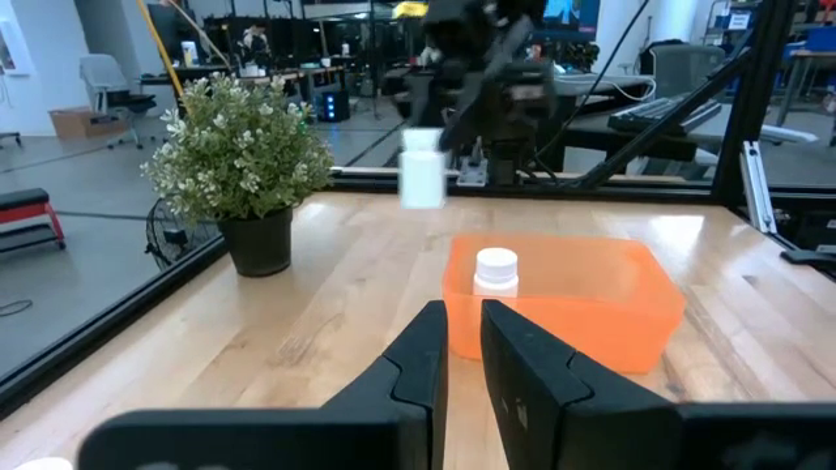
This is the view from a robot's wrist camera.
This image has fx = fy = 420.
What's the distance from the claw tips to the white bottle cap at (494, 259), in mm?
=> Approximately 260 mm.
